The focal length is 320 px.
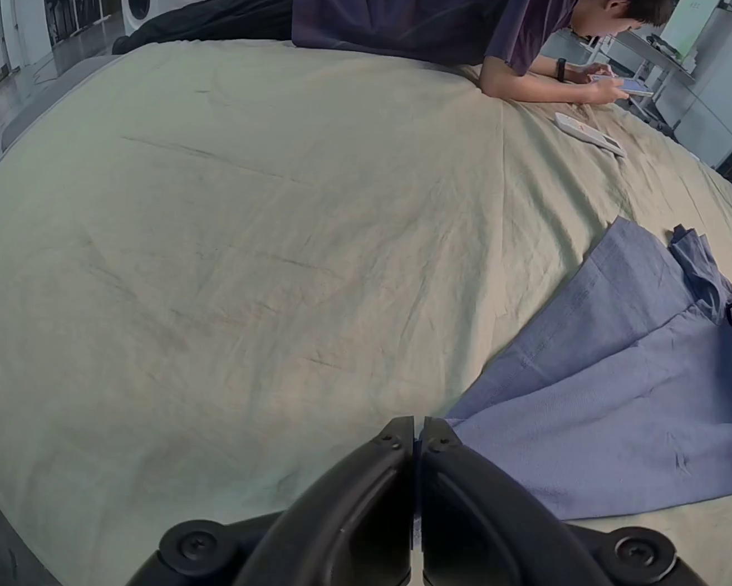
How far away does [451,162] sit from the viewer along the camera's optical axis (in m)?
0.31

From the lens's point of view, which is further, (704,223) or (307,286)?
(704,223)

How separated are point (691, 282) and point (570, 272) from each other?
226 mm

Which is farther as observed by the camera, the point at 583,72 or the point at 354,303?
the point at 583,72

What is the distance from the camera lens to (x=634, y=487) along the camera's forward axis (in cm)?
15.0

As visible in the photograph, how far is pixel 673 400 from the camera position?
18.4 centimetres

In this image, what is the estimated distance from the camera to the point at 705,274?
24.8cm

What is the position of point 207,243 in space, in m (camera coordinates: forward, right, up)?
(0.233, -0.127, 0.037)

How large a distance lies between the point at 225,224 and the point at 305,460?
186 millimetres

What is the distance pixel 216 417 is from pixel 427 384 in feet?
0.44

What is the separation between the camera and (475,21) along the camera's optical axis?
368 millimetres

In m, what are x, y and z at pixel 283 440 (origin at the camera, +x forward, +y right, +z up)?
(0.170, -0.051, -0.085)

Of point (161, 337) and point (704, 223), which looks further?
point (704, 223)

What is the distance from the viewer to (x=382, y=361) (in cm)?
19.8

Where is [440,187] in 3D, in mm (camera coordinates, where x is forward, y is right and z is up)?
(285, 68, 101)

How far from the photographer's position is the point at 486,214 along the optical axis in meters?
0.27

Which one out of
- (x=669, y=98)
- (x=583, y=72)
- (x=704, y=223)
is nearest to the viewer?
(x=704, y=223)

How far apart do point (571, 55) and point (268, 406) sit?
14.966 ft

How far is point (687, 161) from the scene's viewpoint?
49.7cm

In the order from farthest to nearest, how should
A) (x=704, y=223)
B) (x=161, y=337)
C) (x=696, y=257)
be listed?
(x=704, y=223) > (x=696, y=257) > (x=161, y=337)

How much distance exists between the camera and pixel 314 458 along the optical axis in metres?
0.17

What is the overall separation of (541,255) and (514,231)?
3.4cm

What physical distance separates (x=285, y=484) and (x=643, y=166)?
27.51 inches
